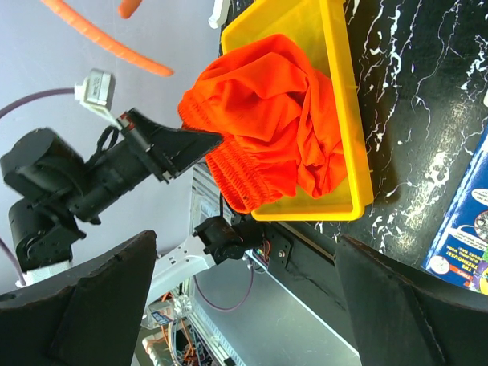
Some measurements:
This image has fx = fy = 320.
[request] hmm, the fabric at (262, 95)... left of my hand or right?
[reply] Right.
[request] What's the approach distance from the fingertips to the fabric at (262, 95)? I need it in centimeters.
[reply] 28.7 cm.
